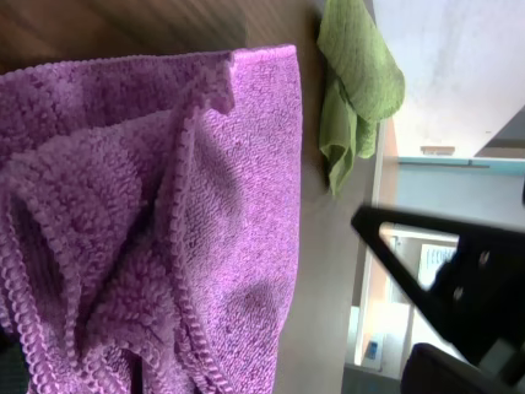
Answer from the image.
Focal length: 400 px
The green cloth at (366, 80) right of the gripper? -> Yes
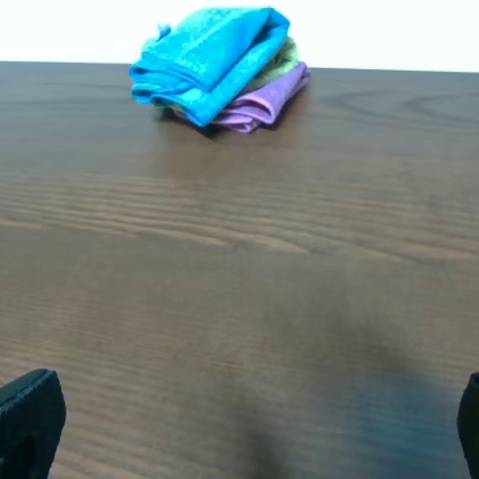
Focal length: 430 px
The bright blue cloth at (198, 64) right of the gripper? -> No
